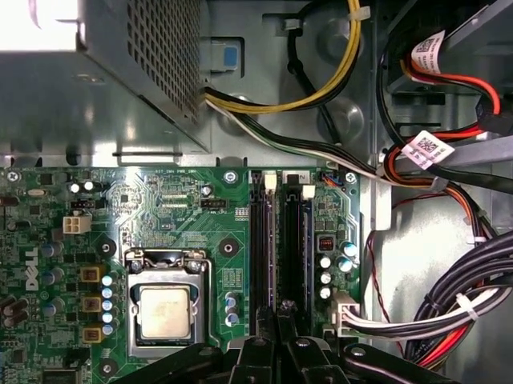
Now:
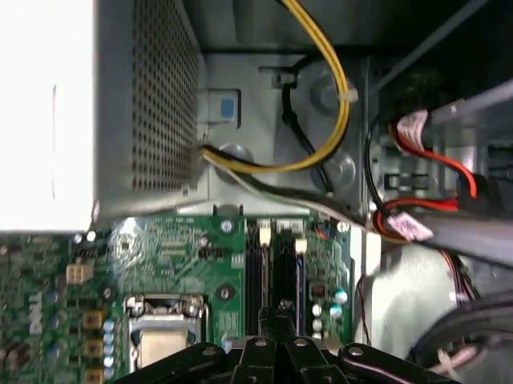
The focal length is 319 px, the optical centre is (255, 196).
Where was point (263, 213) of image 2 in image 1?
[268, 165]
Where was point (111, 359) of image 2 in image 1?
[109, 315]
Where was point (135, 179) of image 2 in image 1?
[131, 44]
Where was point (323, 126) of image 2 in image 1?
[330, 75]
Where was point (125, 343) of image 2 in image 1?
[124, 299]
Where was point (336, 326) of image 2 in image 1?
[345, 280]
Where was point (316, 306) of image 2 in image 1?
[324, 259]
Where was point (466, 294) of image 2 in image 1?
[485, 237]
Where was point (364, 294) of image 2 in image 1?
[374, 251]
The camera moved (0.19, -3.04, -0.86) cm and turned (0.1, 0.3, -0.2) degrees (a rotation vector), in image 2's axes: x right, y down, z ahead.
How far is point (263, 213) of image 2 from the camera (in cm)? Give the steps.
Match in image 1: (268, 165)
Lens distortion: small
Without the rotation = (268, 165) rotated by (-0.1, -0.3, 0.2) degrees = (266, 166)
Shift in y = 166 - 213 = -47 px
Pixels from centre = 166 - 196 = -30 px
Depth = (focal length * move down - pixels from centre * move ahead) / shift = (319 * (-3.04) - (-30) * (-0.86)) / (-47) = (-969.76 - 25.8) / (-47) = -995.56 / (-47) = 21.2 cm
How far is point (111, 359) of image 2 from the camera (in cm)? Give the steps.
Match in image 1: (109, 315)
Lens distortion: small
Without the rotation = (109, 315) rotated by (-0.1, -0.3, 0.2) degrees = (106, 315)
Shift in y = 315 - 359 = -44 px
Pixels from centre = 315 - 196 = 119 px
Depth = (focal length * move down - pixels from centre * move ahead) / shift = (319 * (-3.04) - 119 * (-0.86)) / (-44) = (-969.76 - (-102.34)) / (-44) = -867.42 / (-44) = 19.7 cm
